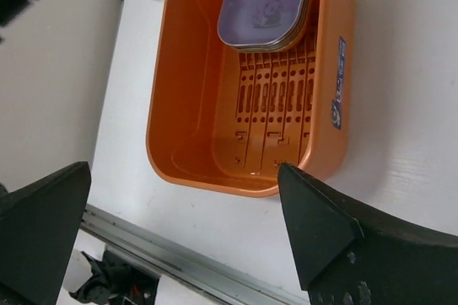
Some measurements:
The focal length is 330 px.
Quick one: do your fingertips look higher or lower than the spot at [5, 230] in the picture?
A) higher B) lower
A
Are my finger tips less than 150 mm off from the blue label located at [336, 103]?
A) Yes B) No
B
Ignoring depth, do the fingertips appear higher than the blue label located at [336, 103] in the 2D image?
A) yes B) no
B
